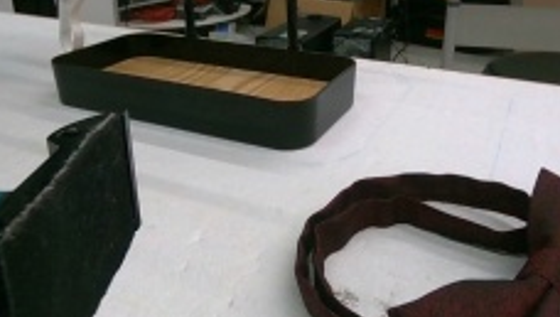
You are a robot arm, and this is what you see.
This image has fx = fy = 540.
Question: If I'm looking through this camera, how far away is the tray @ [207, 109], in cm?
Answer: 31.5 centimeters

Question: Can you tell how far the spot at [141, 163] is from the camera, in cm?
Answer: 29.3 centimeters

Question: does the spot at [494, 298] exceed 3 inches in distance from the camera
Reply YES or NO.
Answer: YES

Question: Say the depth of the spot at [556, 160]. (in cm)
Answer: 28.6 centimeters

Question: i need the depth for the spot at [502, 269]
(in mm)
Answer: 208 millimeters

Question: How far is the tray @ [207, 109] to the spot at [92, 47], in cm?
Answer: 14.4 centimeters

